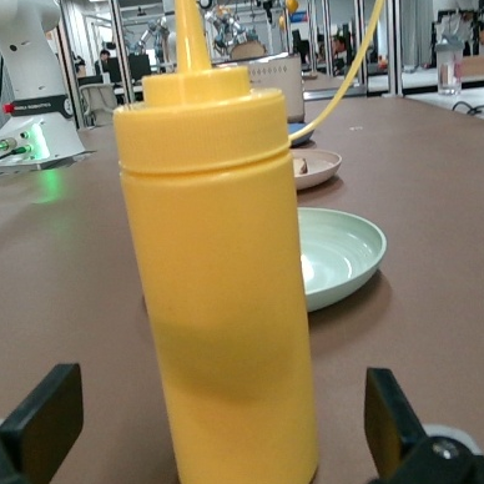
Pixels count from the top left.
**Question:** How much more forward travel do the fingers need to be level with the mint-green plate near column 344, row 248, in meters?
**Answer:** About 0.254 meters.

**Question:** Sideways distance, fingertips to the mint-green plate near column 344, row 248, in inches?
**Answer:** Right 3.4 inches.

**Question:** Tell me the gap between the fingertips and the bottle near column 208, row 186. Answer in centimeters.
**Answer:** About 6.7 centimeters.

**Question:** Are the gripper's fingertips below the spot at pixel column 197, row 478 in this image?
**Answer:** No.

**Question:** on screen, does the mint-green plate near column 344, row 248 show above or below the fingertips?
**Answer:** Above.

